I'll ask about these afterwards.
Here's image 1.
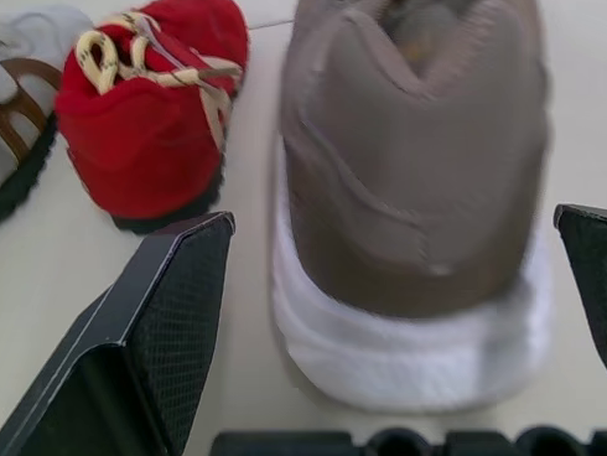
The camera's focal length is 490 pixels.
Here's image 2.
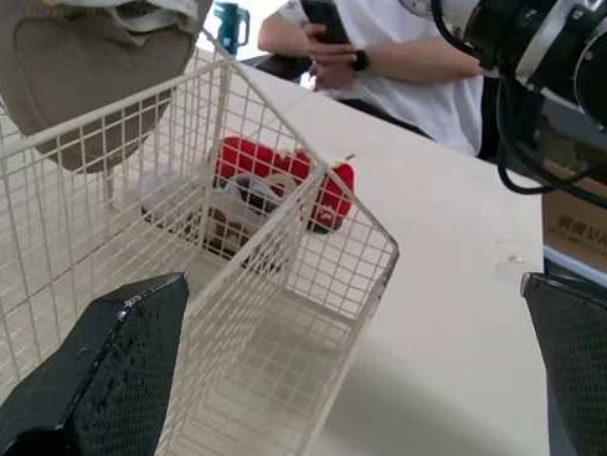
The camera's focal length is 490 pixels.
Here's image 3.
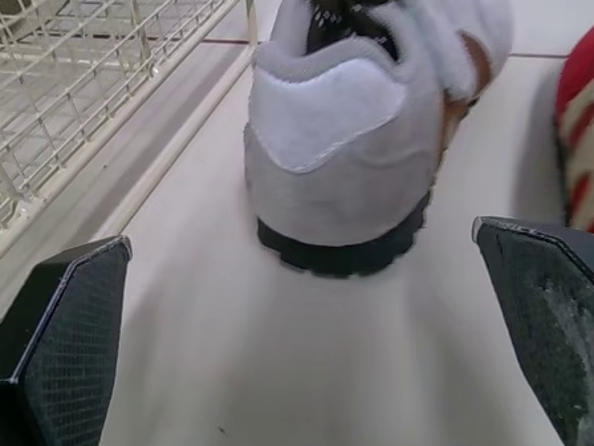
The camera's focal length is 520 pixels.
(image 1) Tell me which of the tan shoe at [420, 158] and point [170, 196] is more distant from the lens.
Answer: point [170, 196]
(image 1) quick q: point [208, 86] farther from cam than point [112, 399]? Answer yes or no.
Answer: yes
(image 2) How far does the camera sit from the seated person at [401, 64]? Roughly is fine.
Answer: 38 inches
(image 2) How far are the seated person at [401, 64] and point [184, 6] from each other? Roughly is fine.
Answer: 31 inches
